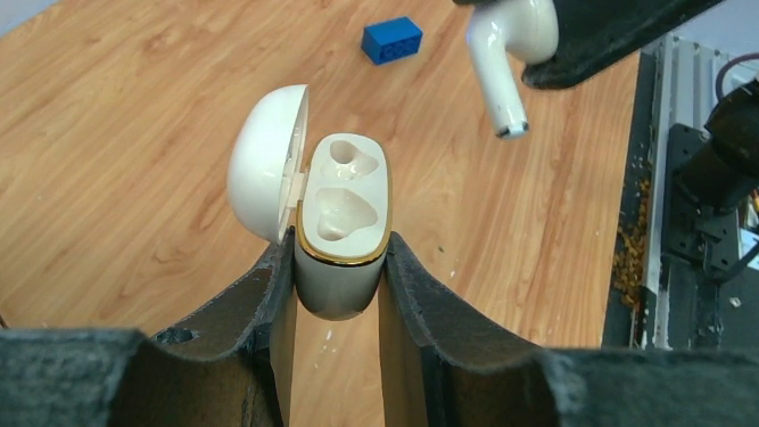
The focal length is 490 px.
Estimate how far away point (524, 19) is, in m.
0.088
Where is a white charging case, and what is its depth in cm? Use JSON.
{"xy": [335, 188], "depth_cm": 11.9}
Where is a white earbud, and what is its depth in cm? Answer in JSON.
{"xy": [512, 26], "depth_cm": 8.9}
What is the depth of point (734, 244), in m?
0.488
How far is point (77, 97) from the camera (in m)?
0.521
